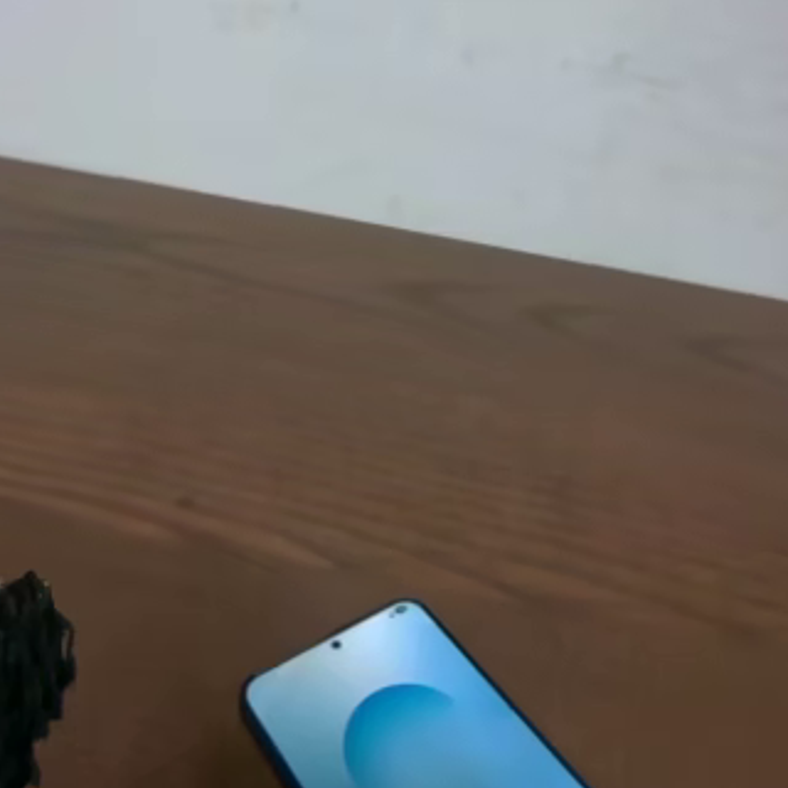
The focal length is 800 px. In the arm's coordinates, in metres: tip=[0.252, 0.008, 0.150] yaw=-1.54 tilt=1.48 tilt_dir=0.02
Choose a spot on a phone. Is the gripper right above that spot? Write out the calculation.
Phone: pixel (387, 727)
Spot straight below the gripper: below the image
Error right in the image: about 0.010 m
Error up in the image: about 0.093 m
Image right, in the arm's axes = (cos(yaw), sin(yaw)) = (cos(-1.54), sin(-1.54)) = (0.031, -1.000)
Image up, in the arm's axes = (-sin(yaw), cos(yaw)) = (1.000, 0.031)
Move = error right * image right + error up * image up = 0.010 * (0.031, -1.000) + 0.093 * (1.000, 0.031) = (0.093, -0.007) m
Target = tip + move = (0.252, 0.008) + (0.093, -0.007) = (0.345, 0.001) m
Distance to move = sqrt(0.093^2 + (-0.007)^2) = 0.093 m
Lined up (within 0.02 m)? 0.093 >= 0.02, so no
